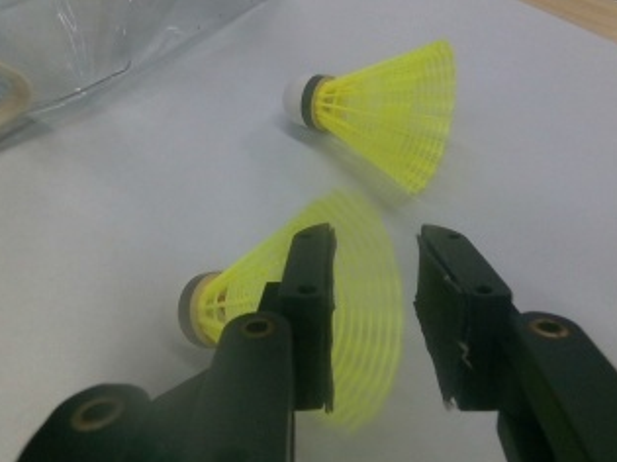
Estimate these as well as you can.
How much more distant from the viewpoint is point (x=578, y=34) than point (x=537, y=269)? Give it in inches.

~3.6 in

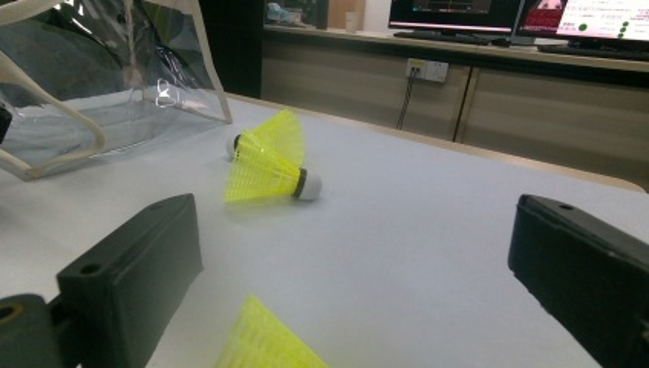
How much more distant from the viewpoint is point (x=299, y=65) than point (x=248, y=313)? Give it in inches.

~60.4 in

